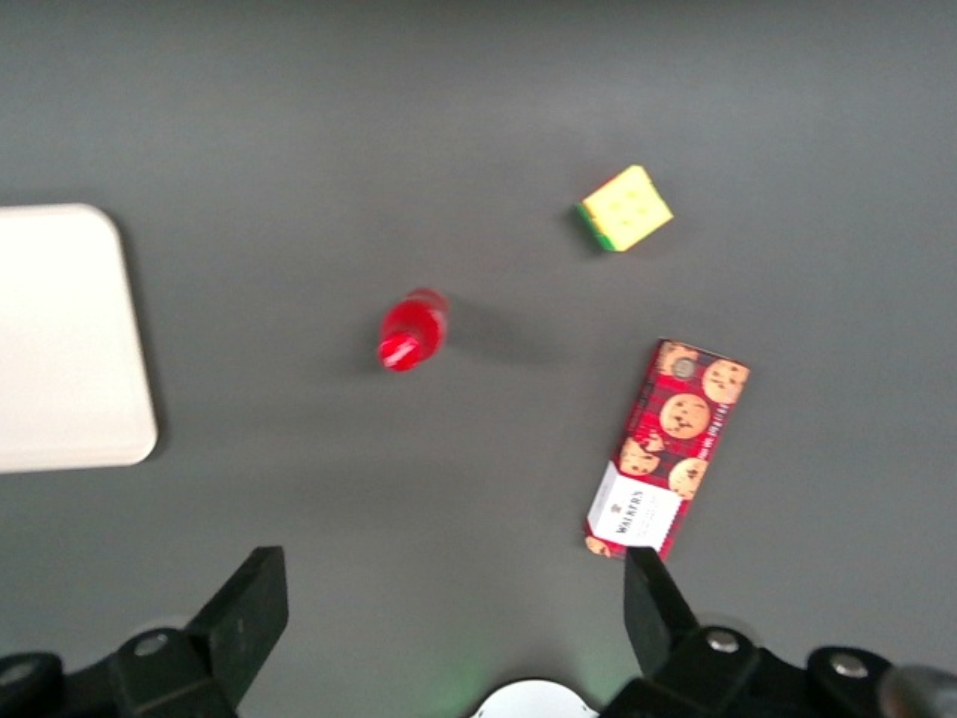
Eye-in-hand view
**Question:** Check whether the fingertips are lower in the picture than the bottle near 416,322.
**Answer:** Yes.

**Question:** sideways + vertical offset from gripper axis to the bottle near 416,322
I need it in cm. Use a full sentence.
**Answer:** The sideways and vertical offset from the gripper's axis to the bottle near 416,322 is 4.7 cm left and 4.3 cm up.

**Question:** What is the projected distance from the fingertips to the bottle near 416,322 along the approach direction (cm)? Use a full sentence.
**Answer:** Along the gripper's pointing direction, the bottle near 416,322 lies ahead of the fingertips by 31.7 cm.

